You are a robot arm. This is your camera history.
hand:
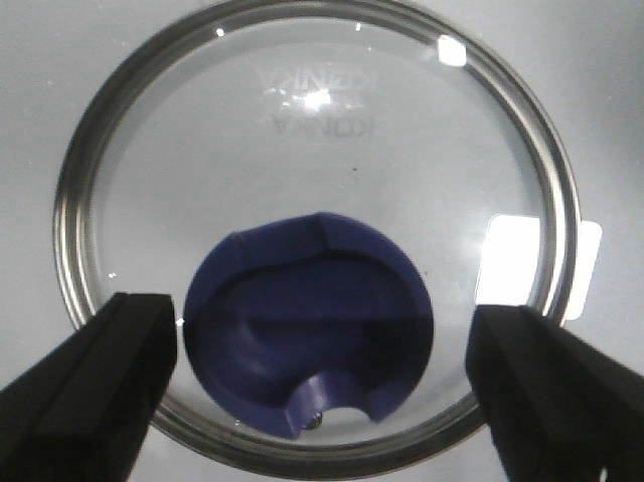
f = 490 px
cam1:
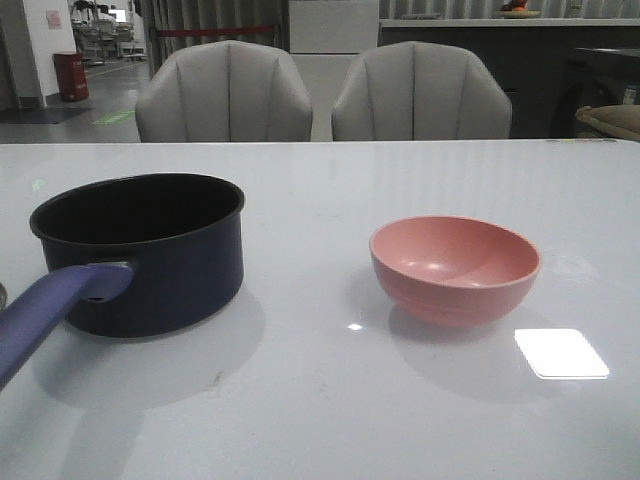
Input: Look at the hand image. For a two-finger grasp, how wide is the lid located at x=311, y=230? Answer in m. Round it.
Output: 0.06
